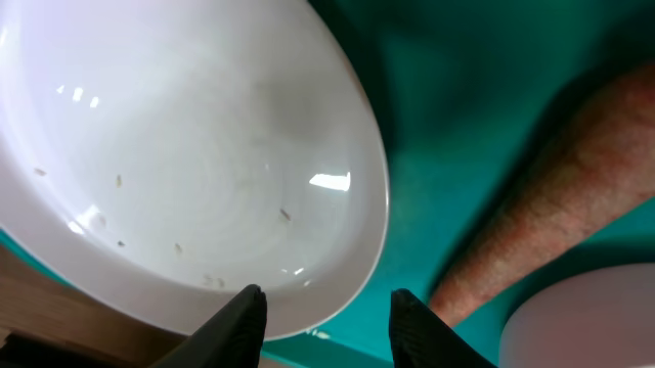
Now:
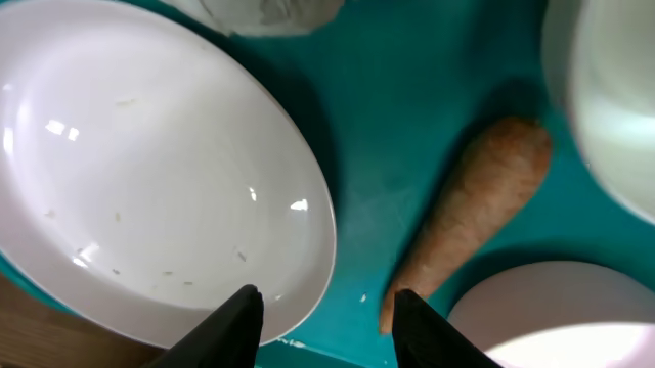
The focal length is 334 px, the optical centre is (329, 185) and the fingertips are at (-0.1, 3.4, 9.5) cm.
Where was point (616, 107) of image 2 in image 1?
out of view
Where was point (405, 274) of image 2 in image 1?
[467, 268]
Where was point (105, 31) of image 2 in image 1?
out of view
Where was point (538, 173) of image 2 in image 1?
out of view
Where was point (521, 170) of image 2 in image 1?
out of view
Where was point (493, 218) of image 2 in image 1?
[616, 204]
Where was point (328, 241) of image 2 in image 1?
[375, 223]
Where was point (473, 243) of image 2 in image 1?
[575, 236]
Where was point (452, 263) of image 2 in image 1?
[540, 259]
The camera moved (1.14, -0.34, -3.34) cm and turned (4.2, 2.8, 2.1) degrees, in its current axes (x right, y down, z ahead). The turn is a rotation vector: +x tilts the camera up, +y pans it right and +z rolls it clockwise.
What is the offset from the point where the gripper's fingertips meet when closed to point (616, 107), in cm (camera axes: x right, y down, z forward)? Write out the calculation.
Match in image 1: out of view, so can't triangulate
Depth ≈ 12.2 cm
Right of the camera ≈ 10.7 cm
Down from the camera ≈ -2.9 cm
Offset = (right, down, depth) − fingertips = (10.7, -2.9, 12.2) − (-0.1, 3.4, 9.5) = (10.8, -6.3, 2.7) cm
Between the fingers? no
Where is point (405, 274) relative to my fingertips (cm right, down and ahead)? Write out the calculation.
Match in image 1: (467, 268)
Lens distortion: small
Without the rotation = (467, 268) rotated by (-4.2, -2.8, -2.1) degrees = (454, 288)
Parallax in x = 454 − 405 = 49 px
Pixels from centre = 454 − 329 = 125 px
Depth = (focal length × move right − pixels from centre × move ahead) / parallax = (334 × 1.14 − 125 × (-3.34)) / 49 = (380.76 − (-417.5)) / 49 = 798.26 / 49 = 16.3 cm
Right of the camera = (x − centre x) × depth / focal length = (405 − 329) × 16.3 / 334 = 3.7 cm
Down from the camera = (y − centre y) × depth / focal length = (274 − 185) × 16.3 / 334 = 4.3 cm
Offset = (right, down, depth) − fingertips = (3.7, 4.3, 16.3) − (-0.1, 3.4, 9.5) = (3.8, 0.9, 6.8) cm
Between the fingers? no
